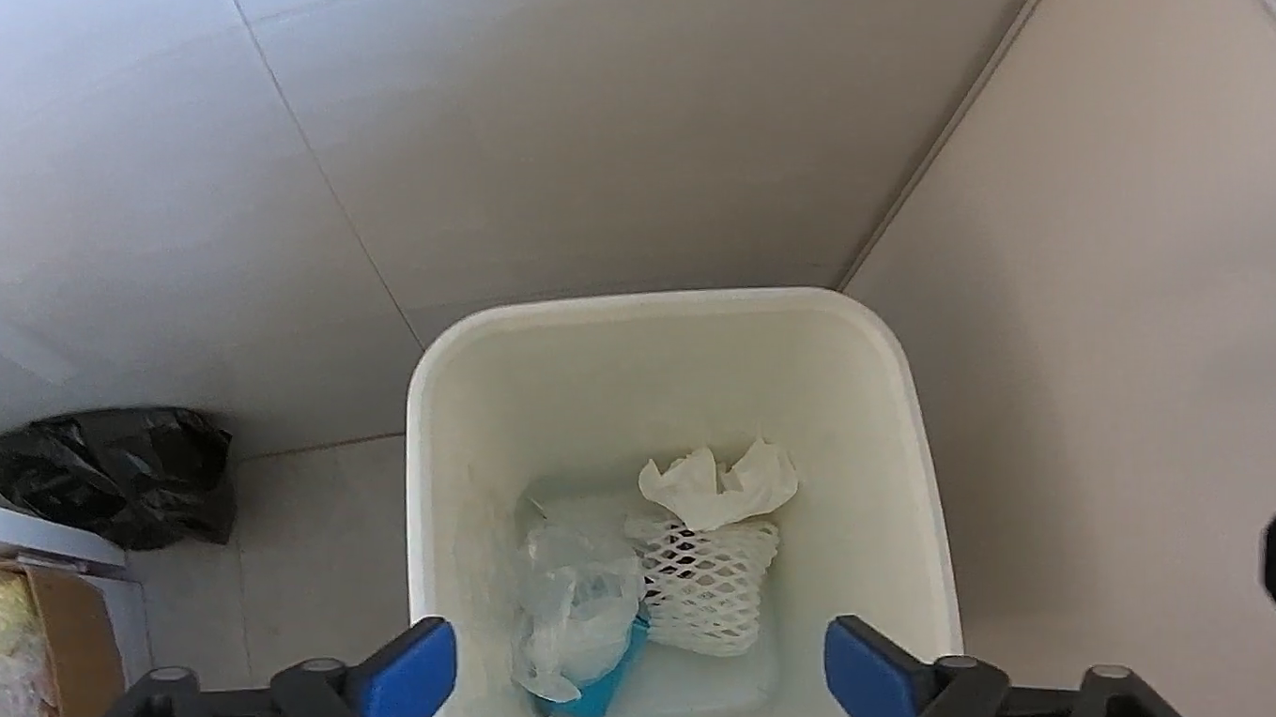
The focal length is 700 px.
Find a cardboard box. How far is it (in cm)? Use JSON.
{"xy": [73, 634], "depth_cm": 47.5}
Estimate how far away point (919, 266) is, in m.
0.42
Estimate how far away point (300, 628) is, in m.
0.64
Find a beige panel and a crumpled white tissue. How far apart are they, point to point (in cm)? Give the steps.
Beige panel: pixel (1068, 297), depth ≈ 28.6 cm
Crumpled white tissue: pixel (722, 480), depth ≈ 43.9 cm
Gap in the image plane ≈ 18.1 cm
Depth gap = 43.9 - 28.6 = 15.3 cm
Total distance = √(gap in the image plane² + depth gap²) = √(18.1² + 15.3²) = 23.7 cm
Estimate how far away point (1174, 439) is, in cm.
23.0
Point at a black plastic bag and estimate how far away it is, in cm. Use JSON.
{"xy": [115, 475], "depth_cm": 49.5}
